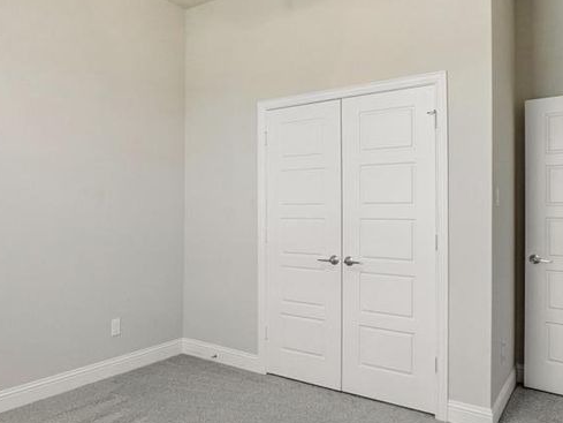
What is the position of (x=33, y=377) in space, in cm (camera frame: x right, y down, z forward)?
(-168, 113, 322)

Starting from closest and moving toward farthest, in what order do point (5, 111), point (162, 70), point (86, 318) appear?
point (5, 111), point (86, 318), point (162, 70)

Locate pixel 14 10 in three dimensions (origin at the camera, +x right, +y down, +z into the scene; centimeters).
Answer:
(-176, -132, 306)

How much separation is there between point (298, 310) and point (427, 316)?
3.11ft

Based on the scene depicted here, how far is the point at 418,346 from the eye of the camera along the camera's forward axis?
3452 mm

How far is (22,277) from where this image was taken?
3148 millimetres

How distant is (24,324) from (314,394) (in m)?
2.07

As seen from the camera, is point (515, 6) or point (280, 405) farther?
point (515, 6)

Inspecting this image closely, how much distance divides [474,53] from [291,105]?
1.29m

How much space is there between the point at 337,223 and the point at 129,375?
6.52ft

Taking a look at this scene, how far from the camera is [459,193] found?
10.8ft

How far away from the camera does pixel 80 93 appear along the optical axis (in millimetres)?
3522

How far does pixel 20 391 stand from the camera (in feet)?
10.2

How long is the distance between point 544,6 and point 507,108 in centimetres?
108

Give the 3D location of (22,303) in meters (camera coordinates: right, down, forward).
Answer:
(-1.73, 0.62, 3.15)

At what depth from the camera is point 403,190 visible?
11.5 ft

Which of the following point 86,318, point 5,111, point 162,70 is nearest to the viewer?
point 5,111

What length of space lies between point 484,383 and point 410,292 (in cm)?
66

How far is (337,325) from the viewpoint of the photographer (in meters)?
3.75

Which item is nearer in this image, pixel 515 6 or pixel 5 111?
pixel 5 111

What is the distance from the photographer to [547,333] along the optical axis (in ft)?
12.8

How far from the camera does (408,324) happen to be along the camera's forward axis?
3.49 metres

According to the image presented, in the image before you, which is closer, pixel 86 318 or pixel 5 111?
pixel 5 111
